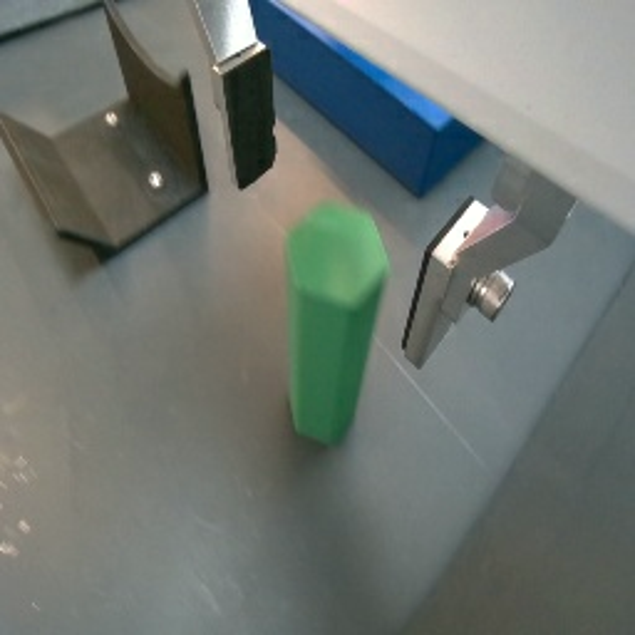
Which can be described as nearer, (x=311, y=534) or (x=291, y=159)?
(x=311, y=534)

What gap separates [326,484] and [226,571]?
0.059 metres

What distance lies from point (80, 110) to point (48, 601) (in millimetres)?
303

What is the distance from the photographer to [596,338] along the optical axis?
0.245 metres

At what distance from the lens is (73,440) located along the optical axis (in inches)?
8.46

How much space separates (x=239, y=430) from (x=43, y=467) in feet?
0.347

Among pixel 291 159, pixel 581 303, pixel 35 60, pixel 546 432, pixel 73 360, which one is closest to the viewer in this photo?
pixel 546 432

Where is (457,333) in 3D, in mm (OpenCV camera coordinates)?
(97, 8, 255)

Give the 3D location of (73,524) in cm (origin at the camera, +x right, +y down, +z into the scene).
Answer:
(-12.1, 8.0, 19.6)

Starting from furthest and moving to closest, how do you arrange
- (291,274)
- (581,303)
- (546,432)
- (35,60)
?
1. (35,60)
2. (581,303)
3. (546,432)
4. (291,274)

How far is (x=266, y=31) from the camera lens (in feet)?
1.190

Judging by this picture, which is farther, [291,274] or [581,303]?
[581,303]

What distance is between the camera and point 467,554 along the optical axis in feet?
0.608

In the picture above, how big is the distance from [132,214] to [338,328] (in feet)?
0.671

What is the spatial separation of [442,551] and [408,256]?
0.494 ft

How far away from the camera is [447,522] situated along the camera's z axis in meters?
0.203

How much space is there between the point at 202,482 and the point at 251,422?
0.036 m

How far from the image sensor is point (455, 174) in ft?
1.063

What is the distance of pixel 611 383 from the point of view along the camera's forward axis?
0.213 meters

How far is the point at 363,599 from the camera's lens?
0.186 m

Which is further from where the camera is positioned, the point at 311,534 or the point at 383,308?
the point at 383,308

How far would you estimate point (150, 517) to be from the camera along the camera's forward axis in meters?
0.199

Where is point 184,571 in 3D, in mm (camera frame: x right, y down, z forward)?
(-62, 94, 188)
